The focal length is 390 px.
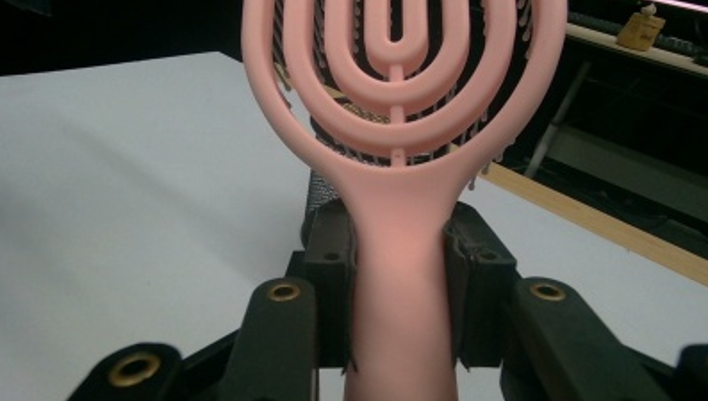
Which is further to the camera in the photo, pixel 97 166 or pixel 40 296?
pixel 97 166

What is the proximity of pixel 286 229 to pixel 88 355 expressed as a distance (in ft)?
0.48

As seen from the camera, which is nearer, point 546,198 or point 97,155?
point 97,155

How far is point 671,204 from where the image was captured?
1458mm

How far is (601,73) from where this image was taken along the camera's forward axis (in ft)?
4.76

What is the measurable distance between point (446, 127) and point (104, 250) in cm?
25.6

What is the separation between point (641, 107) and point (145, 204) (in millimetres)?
1739

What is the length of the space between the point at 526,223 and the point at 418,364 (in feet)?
1.11

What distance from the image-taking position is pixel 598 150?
152.2 centimetres

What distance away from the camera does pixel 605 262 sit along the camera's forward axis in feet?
1.12

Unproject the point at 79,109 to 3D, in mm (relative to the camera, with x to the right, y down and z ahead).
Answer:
(-271, -90, 386)

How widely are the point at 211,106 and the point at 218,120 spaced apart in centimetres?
3.6

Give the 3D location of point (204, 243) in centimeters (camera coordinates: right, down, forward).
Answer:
(-10.5, 3.0, 27.3)

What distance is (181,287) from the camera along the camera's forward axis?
239 millimetres

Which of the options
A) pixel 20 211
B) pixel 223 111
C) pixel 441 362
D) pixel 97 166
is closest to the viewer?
pixel 441 362

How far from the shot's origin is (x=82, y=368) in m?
0.19

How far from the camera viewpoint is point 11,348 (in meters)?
0.19

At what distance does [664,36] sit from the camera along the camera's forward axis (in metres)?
1.24

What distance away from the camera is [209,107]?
445 mm

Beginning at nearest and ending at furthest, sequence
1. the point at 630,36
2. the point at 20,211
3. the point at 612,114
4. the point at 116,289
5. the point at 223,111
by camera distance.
1. the point at 116,289
2. the point at 20,211
3. the point at 223,111
4. the point at 630,36
5. the point at 612,114

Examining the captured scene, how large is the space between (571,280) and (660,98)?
1.52 m

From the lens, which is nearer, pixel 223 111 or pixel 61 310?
pixel 61 310

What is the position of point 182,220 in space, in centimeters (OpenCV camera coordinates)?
(-12.6, 1.5, 28.8)
